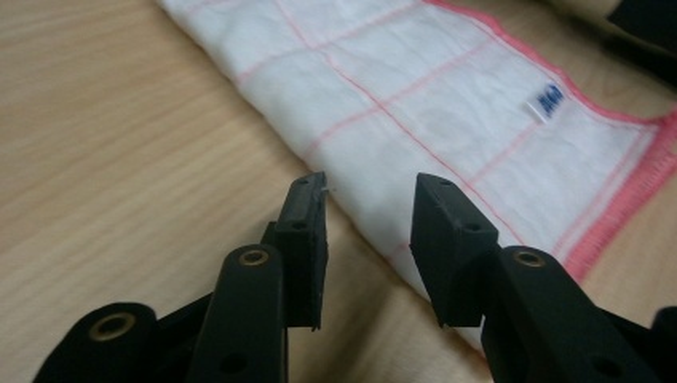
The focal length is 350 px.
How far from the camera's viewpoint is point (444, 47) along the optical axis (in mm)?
187

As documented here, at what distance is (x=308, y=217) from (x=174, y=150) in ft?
0.258

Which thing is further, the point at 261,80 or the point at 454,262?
the point at 261,80

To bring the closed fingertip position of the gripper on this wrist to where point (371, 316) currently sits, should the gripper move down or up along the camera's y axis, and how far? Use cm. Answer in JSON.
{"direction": "down", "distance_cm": 3.1}

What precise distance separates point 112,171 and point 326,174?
0.076 m

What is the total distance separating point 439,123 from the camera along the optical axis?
0.155 metres

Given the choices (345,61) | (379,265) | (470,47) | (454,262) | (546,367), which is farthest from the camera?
(470,47)

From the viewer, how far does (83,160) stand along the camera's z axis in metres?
0.124

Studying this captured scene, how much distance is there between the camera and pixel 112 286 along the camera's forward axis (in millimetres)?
103

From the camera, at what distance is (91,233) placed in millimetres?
110

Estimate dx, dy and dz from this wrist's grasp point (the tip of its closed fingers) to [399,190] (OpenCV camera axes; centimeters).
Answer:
(1.4, -0.8, 1.8)

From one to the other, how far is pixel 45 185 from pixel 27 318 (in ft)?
0.147

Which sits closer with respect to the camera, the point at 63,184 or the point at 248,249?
the point at 248,249

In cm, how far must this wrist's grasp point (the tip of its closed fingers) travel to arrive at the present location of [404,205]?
2.1

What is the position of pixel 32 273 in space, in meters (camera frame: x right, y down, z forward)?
(-0.091, 0.024, 0.102)

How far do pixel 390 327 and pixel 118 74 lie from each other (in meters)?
0.150

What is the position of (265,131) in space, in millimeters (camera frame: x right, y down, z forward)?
(-30, -24, 141)

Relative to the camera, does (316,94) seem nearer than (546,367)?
No

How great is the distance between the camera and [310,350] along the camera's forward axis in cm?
10.0

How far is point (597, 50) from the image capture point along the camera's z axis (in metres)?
0.204

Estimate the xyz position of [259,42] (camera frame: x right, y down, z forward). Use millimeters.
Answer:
(-36, -68, 156)

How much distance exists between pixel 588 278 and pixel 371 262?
0.259 feet

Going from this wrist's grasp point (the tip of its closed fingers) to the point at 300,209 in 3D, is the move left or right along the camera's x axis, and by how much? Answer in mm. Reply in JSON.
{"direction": "left", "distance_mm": 18}

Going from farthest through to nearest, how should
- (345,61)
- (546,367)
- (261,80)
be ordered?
(345,61) > (261,80) > (546,367)

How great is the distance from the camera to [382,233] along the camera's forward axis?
12.0cm

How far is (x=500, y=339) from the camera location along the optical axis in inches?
2.51

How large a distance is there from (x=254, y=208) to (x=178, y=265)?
3.0cm
